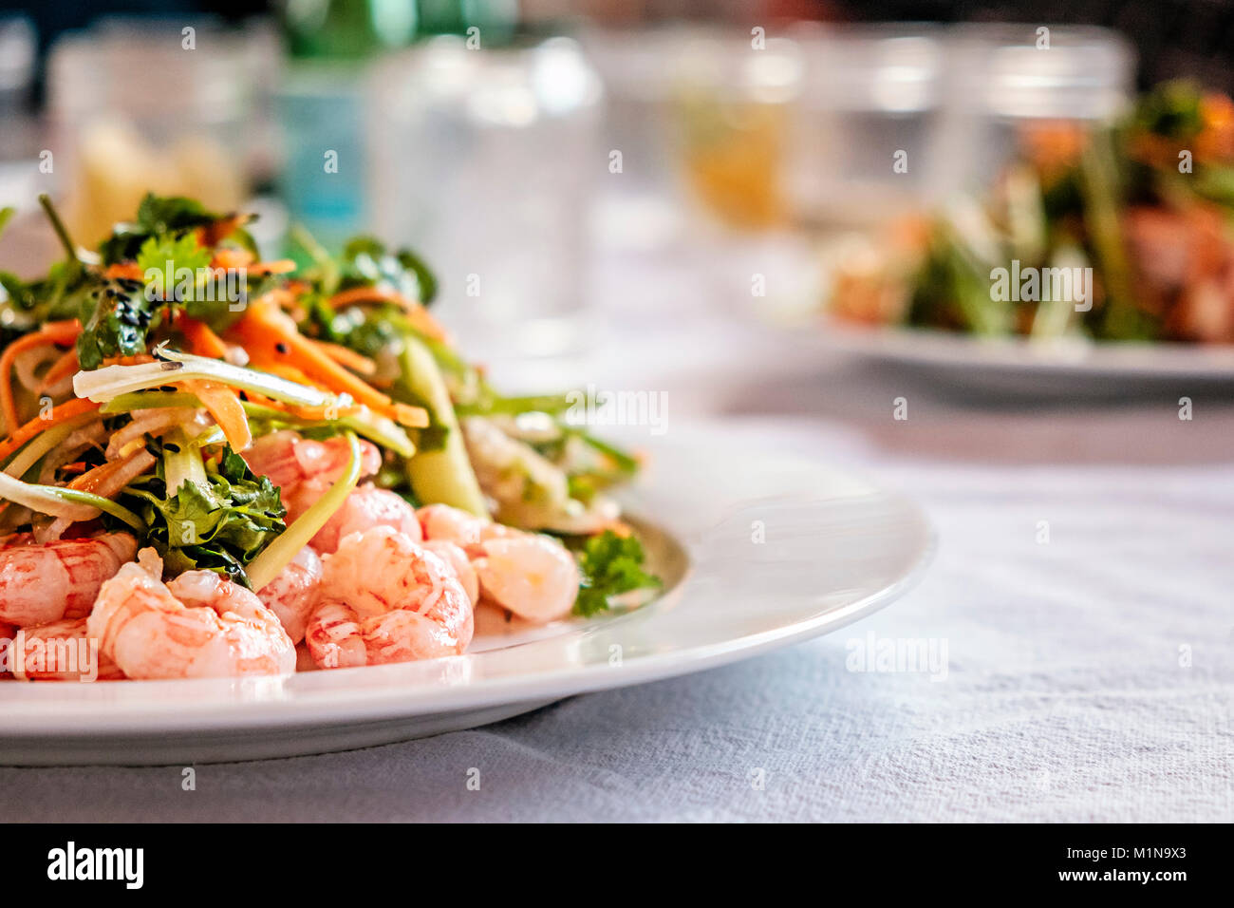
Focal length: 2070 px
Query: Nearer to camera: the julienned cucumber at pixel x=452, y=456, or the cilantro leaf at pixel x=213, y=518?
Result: The cilantro leaf.
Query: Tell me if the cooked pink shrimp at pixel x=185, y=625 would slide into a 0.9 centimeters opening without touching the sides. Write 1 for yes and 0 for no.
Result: 0
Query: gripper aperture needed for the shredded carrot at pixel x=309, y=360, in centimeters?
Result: Around 0.7 centimeters.
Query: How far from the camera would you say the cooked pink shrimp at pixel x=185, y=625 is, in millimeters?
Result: Around 378 millimeters.
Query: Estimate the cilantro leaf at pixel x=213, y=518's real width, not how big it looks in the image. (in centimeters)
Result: Around 2.8 centimeters.
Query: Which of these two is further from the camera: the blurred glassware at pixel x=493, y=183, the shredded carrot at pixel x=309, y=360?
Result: The blurred glassware.
